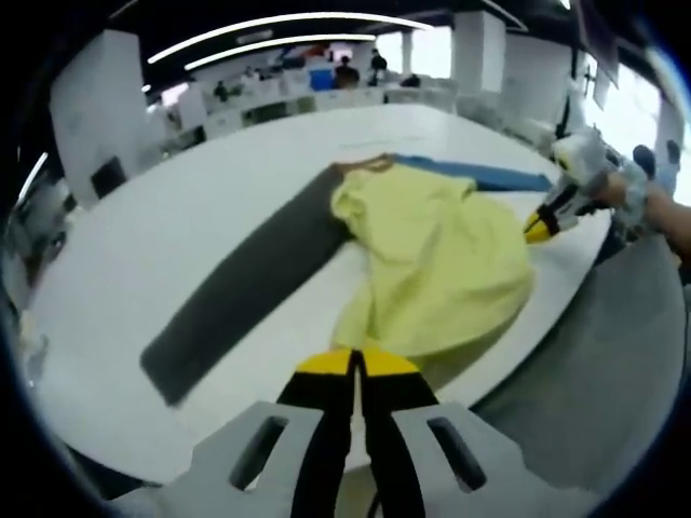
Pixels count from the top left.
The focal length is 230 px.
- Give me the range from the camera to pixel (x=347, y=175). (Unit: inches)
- ~16.2 in.
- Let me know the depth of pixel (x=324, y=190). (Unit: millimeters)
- ~380 mm.
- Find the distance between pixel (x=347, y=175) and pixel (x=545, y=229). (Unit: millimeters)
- ~351 mm.
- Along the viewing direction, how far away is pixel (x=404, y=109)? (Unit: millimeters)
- ~978 mm.
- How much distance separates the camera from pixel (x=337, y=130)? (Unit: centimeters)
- ~68.1 cm.
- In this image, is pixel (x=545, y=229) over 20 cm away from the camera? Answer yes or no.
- Yes.
